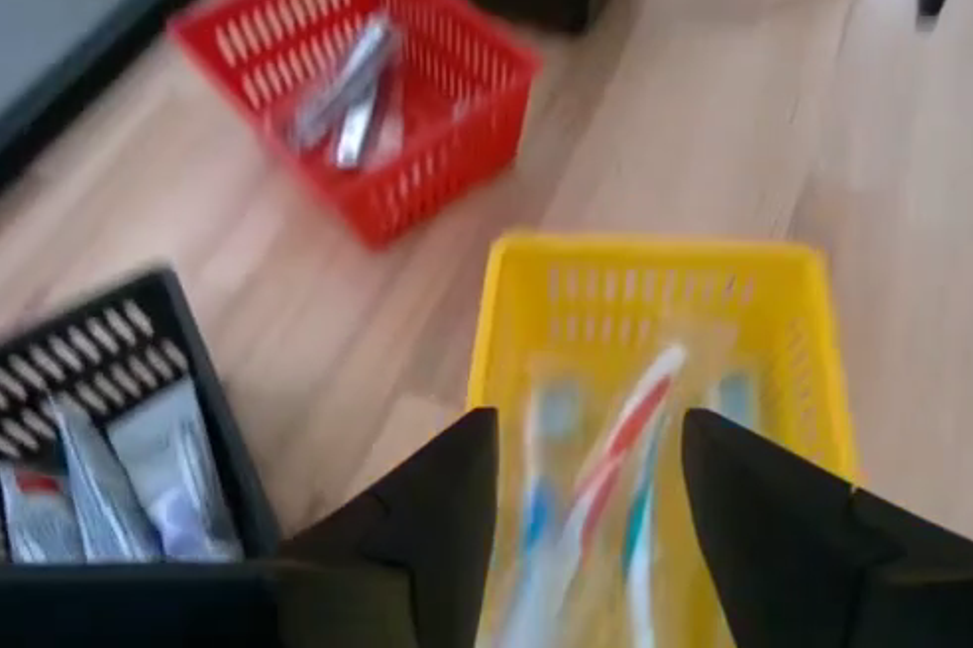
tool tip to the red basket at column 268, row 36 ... 12.4 in
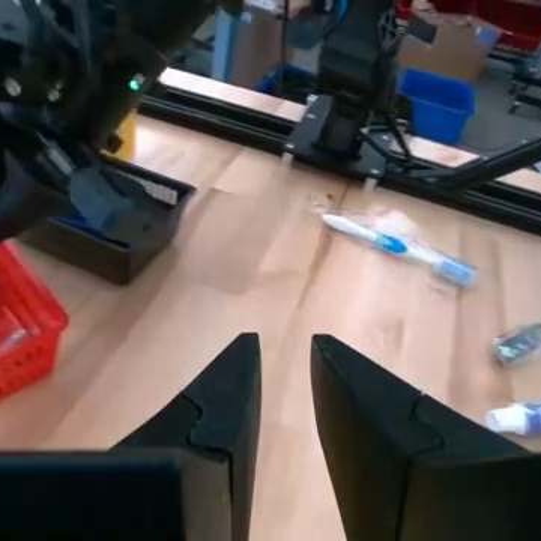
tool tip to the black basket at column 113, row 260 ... 11.9 in
